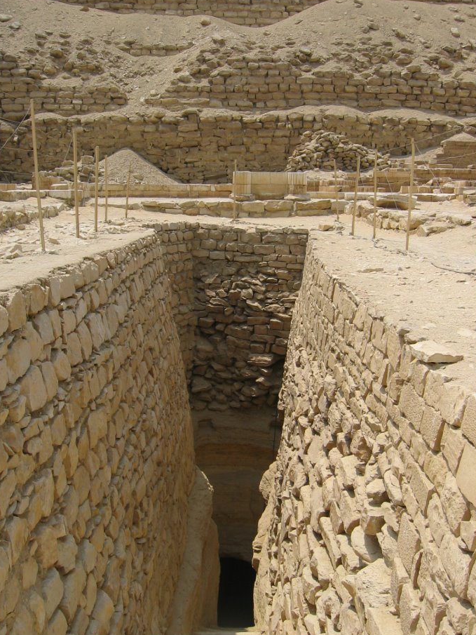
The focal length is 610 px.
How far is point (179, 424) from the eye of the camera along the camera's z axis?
8.66 m

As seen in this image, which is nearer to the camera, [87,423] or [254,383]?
[87,423]

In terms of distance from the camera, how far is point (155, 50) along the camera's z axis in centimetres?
2602

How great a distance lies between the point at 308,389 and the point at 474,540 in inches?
184

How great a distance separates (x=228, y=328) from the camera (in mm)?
11545

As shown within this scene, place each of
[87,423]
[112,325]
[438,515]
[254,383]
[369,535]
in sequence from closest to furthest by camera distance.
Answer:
1. [438,515]
2. [369,535]
3. [87,423]
4. [112,325]
5. [254,383]

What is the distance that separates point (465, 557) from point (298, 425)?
15.9ft

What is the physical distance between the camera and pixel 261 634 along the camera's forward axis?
6604mm

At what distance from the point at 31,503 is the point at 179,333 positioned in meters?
7.60

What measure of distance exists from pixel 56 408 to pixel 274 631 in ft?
11.1

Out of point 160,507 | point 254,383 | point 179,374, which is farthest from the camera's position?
point 254,383

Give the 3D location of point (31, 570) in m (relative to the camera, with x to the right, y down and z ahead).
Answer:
(-1.10, 1.35, 3.27)

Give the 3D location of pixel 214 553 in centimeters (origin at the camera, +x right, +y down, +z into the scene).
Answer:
(-36, 359, 923)

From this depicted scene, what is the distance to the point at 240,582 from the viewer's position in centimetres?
1066

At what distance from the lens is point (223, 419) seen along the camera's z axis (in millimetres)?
11744

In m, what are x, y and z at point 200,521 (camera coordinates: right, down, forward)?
(-0.52, 2.88, 8.58)

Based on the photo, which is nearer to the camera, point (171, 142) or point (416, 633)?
point (416, 633)

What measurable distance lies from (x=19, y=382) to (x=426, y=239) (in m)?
7.45

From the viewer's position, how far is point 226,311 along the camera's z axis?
11.5 m

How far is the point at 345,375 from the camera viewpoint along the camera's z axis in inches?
202

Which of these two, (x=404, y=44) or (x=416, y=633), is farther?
(x=404, y=44)

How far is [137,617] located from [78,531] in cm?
141

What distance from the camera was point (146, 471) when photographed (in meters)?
6.20
